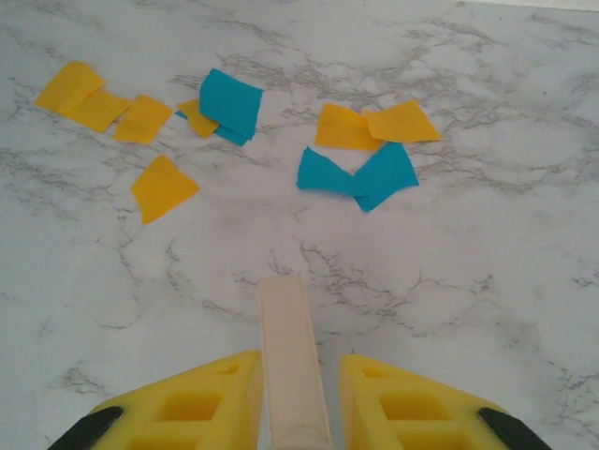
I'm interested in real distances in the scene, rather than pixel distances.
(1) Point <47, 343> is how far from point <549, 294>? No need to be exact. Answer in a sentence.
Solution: The real-world distance between point <549, 294> and point <47, 343> is approximately 36 cm.
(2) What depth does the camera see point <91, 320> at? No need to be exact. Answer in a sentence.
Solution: Point <91, 320> lies at roughly 26 cm from the camera.
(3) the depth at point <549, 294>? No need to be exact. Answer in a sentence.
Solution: Point <549, 294> appears at a camera distance of 27 cm.
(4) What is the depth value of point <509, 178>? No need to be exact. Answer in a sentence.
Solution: From where the picture was taken, point <509, 178> is about 32 cm away.
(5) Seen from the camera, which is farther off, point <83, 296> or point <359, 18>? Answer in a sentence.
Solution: Between point <359, 18> and point <83, 296>, the one that lies farther from the camera is point <359, 18>.
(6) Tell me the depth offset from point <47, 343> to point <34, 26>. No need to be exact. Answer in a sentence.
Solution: Along the optical axis, point <34, 26> is offset behind point <47, 343> by 14 cm.
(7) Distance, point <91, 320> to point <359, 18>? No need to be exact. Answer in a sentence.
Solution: As the crow flies, point <91, 320> to point <359, 18> is 40 cm.
